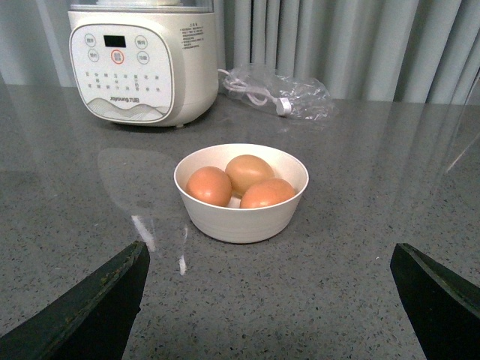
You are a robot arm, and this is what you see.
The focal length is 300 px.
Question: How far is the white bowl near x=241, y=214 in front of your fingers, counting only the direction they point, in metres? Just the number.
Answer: 0.11

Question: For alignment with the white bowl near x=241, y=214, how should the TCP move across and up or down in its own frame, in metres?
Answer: left by 0.01 and down by 0.06

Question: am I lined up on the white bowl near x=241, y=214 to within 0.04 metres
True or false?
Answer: false

